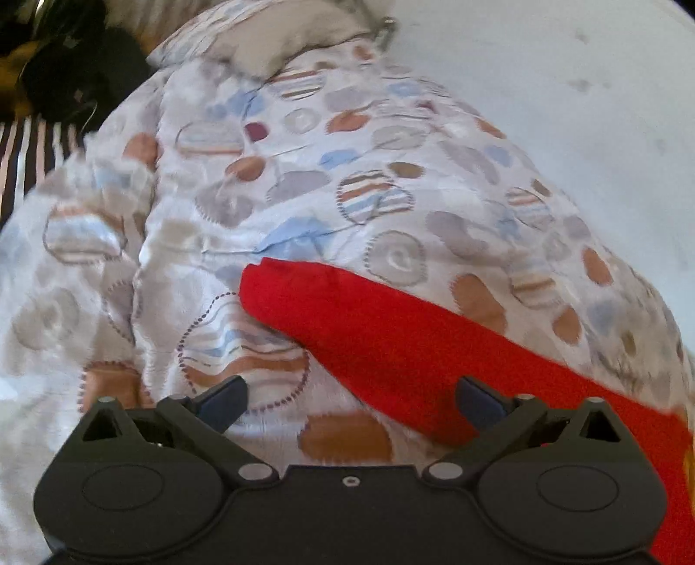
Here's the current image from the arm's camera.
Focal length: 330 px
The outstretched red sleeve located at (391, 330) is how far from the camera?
19.0 centimeters
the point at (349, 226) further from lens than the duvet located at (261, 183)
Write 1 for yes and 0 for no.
0
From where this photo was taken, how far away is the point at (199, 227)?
25.5 centimeters
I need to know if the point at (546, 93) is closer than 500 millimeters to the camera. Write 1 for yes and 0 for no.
0
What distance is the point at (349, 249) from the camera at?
24.8 centimeters
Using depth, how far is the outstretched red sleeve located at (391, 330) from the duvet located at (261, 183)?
23.6 centimeters
